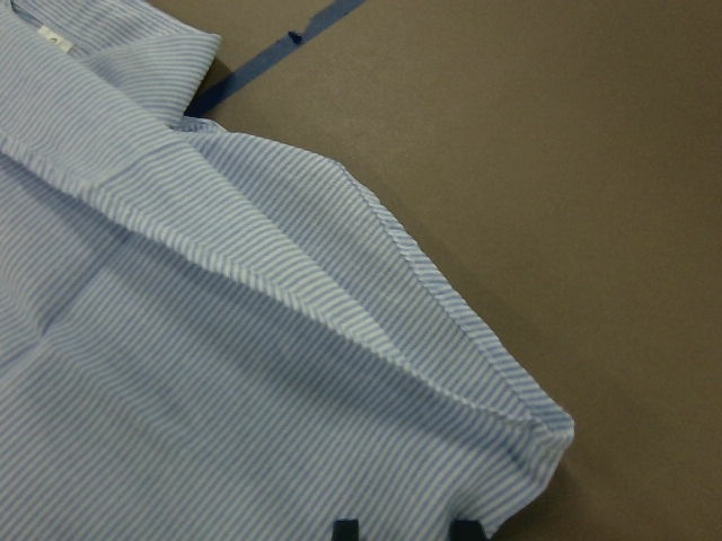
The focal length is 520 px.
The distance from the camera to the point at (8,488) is 163 mm.
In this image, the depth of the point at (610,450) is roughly 159 mm.
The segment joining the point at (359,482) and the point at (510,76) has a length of 160 mm.
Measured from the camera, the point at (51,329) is 182 mm away.
